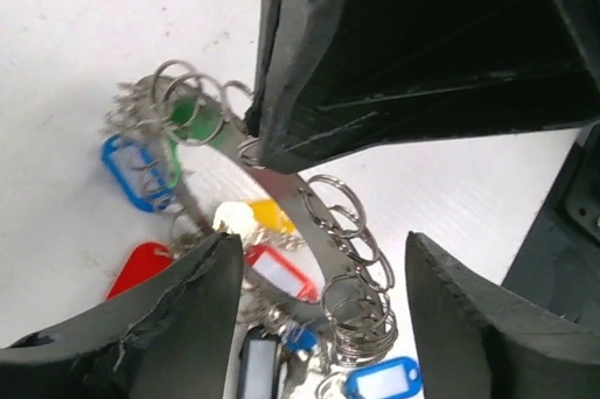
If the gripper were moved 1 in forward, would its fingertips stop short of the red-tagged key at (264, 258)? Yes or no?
Yes.

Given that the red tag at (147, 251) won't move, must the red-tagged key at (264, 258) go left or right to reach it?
Left.

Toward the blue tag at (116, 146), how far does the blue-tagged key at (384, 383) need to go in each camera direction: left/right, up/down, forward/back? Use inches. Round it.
6 in to the left; 5 in up; 0 in back.

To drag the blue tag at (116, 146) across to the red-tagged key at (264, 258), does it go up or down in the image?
Down.

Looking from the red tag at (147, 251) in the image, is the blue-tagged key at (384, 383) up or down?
Down.

